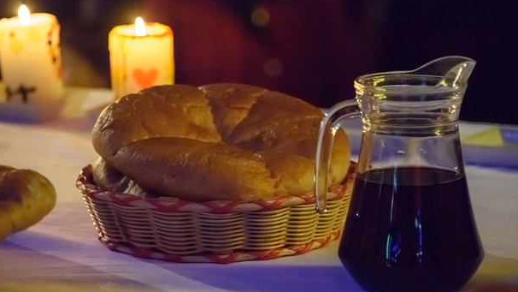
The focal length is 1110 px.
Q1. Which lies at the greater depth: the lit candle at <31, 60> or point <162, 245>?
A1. lit candle at <31, 60>

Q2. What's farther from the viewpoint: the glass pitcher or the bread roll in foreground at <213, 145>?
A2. bread roll in foreground

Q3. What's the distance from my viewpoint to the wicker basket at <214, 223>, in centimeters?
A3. 97.1

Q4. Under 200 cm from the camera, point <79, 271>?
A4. yes

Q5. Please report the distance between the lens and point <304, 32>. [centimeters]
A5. 222.7

